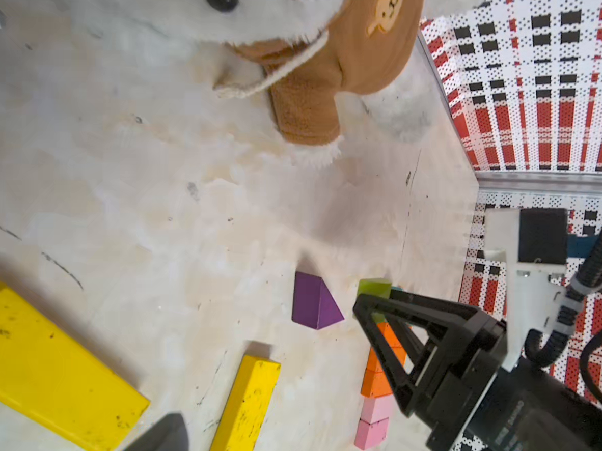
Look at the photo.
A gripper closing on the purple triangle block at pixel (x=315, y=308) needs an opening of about 0.035 meters.
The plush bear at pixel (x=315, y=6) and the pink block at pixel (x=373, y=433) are 0.431 meters apart.
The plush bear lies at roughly 0.146 meters from the camera.
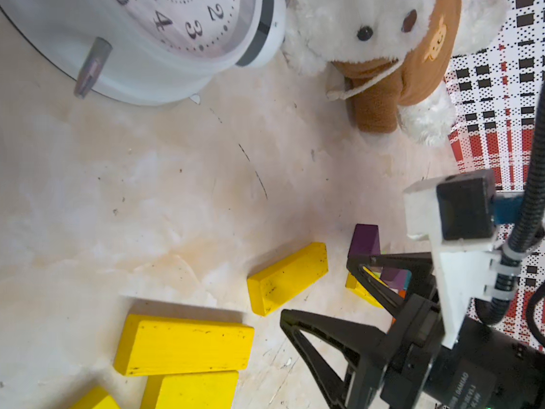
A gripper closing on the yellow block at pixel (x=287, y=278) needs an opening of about 0.033 meters.
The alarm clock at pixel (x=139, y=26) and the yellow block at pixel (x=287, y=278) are 0.184 meters apart.
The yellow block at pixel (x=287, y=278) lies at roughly 0.272 meters from the camera.
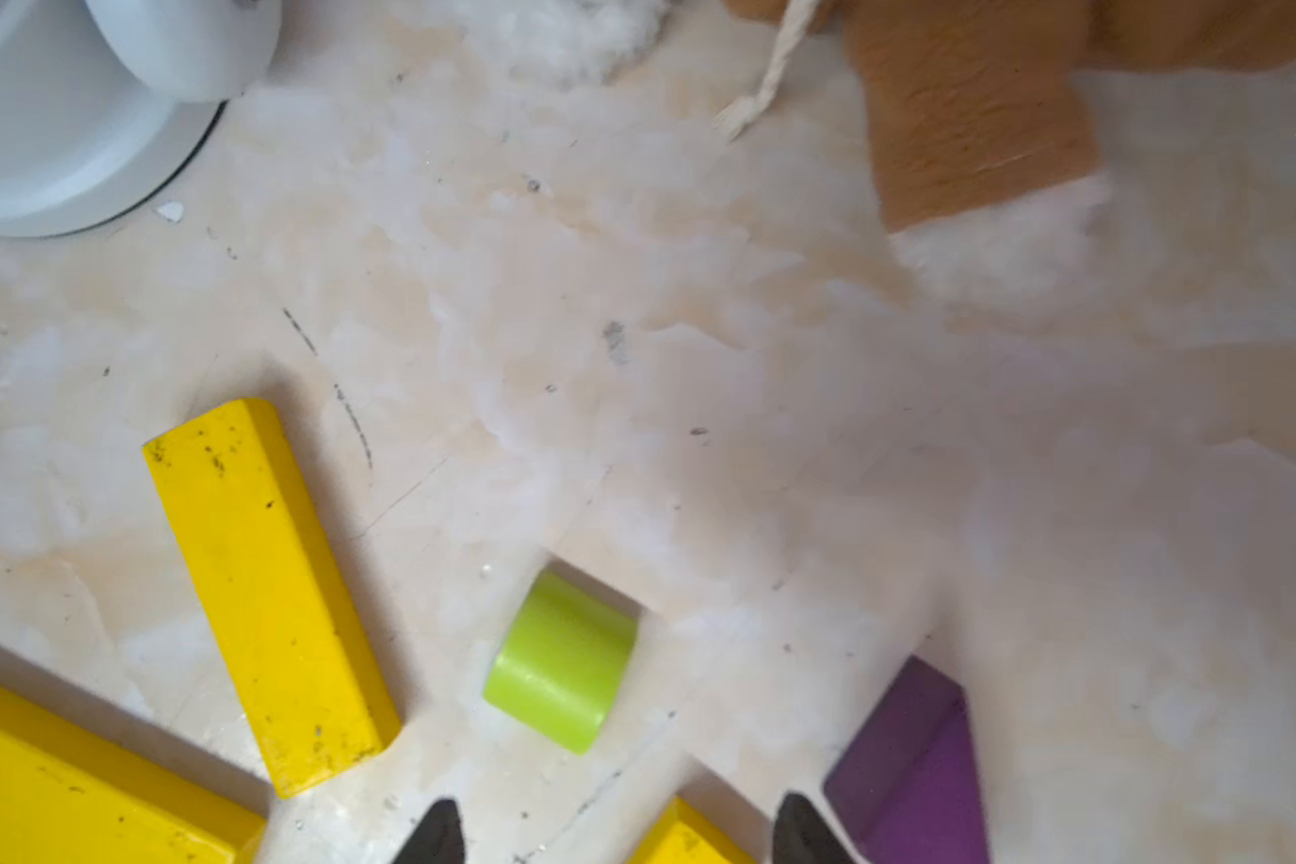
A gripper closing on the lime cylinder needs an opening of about 0.030 meters.
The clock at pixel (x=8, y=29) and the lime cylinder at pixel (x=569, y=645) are 0.175 meters apart.
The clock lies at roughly 0.143 meters from the camera.
